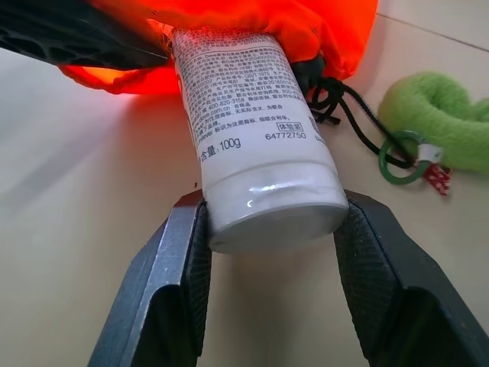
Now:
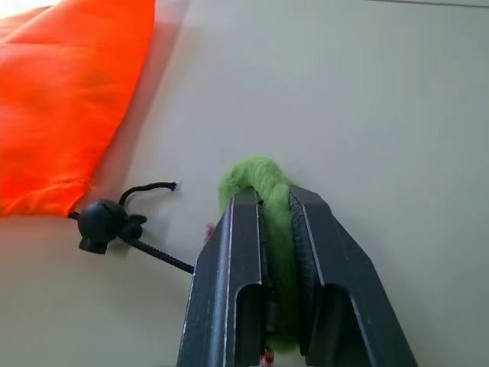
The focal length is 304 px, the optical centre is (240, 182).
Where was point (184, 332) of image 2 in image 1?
on the gripper
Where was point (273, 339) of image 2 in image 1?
on the gripper
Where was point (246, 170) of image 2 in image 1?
moved
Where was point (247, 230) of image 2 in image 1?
on the gripper
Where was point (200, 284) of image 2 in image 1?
on the gripper
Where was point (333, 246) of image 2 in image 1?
on the gripper
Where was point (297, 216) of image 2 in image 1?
on the gripper
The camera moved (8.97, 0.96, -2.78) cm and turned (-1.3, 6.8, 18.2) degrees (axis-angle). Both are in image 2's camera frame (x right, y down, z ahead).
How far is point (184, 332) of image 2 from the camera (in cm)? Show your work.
Match in image 1: it moves with the camera, so can't triangulate
Depth by eye ≈ 5.5 cm
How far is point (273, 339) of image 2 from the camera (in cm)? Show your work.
Match in image 1: it moves with the camera, so can't triangulate
Depth by eye ≈ 6.9 cm
